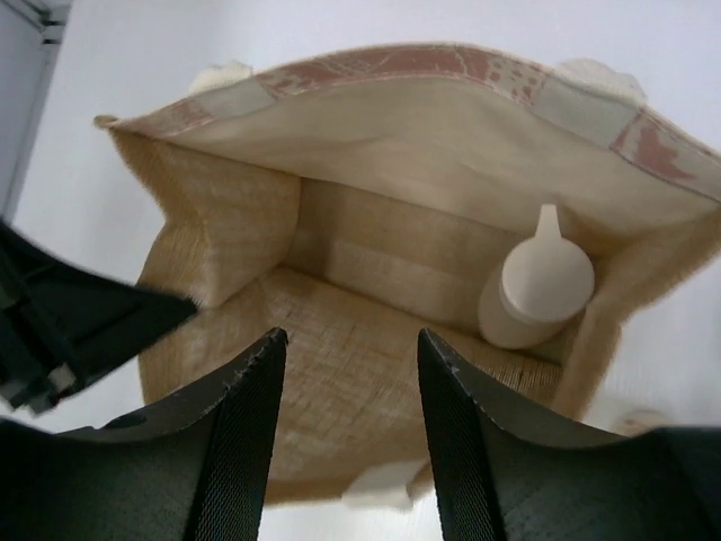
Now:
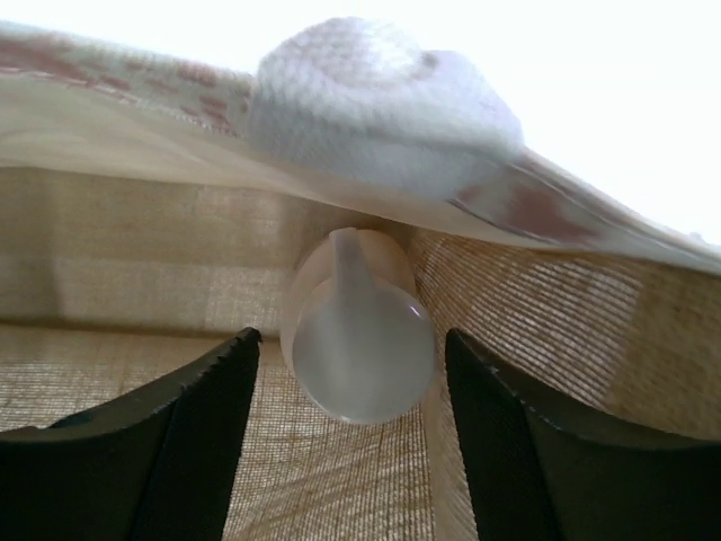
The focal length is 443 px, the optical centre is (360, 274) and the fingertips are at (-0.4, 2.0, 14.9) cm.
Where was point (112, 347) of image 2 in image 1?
[353, 303]
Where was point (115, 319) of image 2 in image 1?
[358, 288]
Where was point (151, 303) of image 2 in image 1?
[383, 284]
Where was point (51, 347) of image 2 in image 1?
[318, 292]
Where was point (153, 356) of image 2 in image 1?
[378, 316]
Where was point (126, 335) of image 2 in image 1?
[363, 298]
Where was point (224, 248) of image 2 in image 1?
[442, 258]
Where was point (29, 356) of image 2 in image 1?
[306, 293]
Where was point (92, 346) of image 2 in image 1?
[342, 299]
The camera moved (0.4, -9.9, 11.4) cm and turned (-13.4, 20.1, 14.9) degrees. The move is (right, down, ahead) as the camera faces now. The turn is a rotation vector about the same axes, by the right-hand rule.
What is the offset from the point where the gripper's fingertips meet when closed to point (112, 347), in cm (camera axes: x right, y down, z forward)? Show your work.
In image 1: (353, 303)
Lens distortion: small
Without the rotation = (353, 303) rotated by (13.4, -20.1, -14.9) degrees = (184, 220)
Parallax in y = 220 - 347 = -127 px
Pixels from centre = 220 - 274 = -54 px
Depth = (focal length * move down - pixels from centre * move ahead) / parallax = (443 * (-9.9) - (-54) * 11.4) / (-127) = (-4385.7 - (-615.6)) / (-127) = -3770.1 / (-127) = 29.7 cm
Right of the camera ≈ -16.8 cm
Down from the camera ≈ 5.0 cm
From the fingertips = (right, down, depth) - fingertips = (-16.8, 5.0, 29.7) - (-0.4, 2.0, 14.9) = (-16.4, 3.0, 14.8) cm
Between the fingers? no
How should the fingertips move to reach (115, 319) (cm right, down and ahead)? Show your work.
In image 1: (358, 288)
Lens distortion: small
Without the rotation = (358, 288) rotated by (13.4, -20.1, -14.9) degrees = (185, 202)
Parallax in y = 202 - 319 = -117 px
Pixels from centre = 202 - 274 = -72 px
Depth = (focal length * move down - pixels from centre * move ahead) / parallax = (443 * (-9.9) - (-72) * 11.4) / (-117) = (-4385.7 - (-820.8)) / (-117) = -3564.9 / (-117) = 30.5 cm
Right of the camera ≈ -17.1 cm
Down from the camera ≈ 3.1 cm
From the fingertips = (right, down, depth) - fingertips = (-17.1, 3.1, 30.5) - (-0.4, 2.0, 14.9) = (-16.7, 1.1, 15.6) cm
Between the fingers? no
